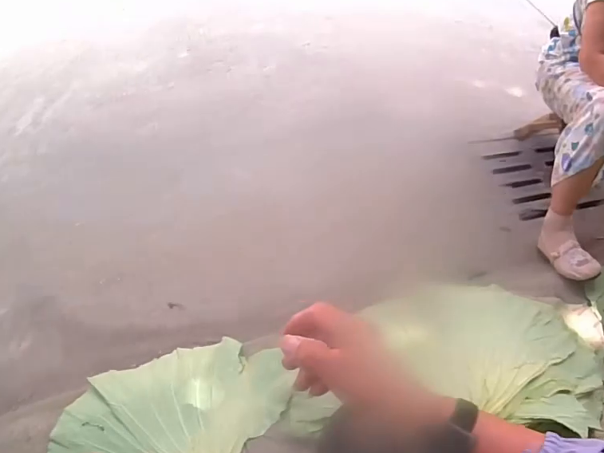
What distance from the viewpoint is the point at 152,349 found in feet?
3.493

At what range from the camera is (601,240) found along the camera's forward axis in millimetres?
1196

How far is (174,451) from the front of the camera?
33.65 inches

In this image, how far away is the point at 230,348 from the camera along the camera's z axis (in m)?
1.004

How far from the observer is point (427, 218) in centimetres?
129.1

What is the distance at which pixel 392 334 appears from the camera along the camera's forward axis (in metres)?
0.908

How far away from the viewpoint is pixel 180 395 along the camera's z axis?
936 mm

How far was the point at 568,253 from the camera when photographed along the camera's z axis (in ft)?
3.512
